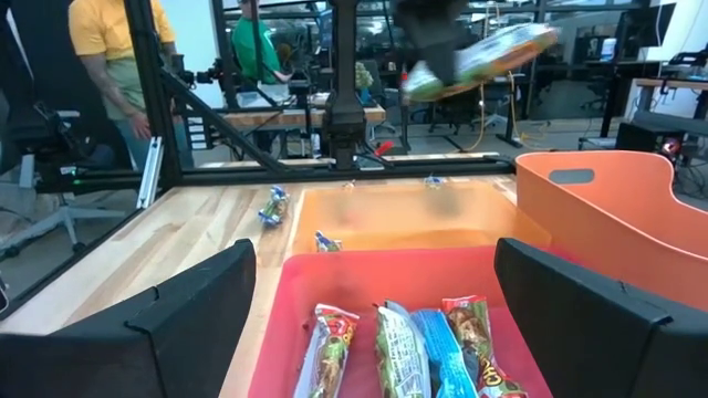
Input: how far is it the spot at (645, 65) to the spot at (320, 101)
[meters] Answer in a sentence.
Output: The spot at (645, 65) and the spot at (320, 101) sit about 3.569 meters from each other.
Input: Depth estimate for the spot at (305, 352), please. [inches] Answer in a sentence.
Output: From the viewpoint of this photo, the spot at (305, 352) is 11.9 inches away.
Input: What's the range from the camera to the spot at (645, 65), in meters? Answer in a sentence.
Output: The spot at (645, 65) lies at roughly 3.470 meters from the camera.
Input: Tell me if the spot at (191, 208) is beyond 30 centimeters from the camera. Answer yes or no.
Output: Yes.
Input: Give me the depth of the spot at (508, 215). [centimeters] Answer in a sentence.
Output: The spot at (508, 215) sits 44.0 centimeters from the camera.
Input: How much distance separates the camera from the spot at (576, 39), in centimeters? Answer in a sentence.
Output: The spot at (576, 39) lies at roughly 380.5 centimeters from the camera.
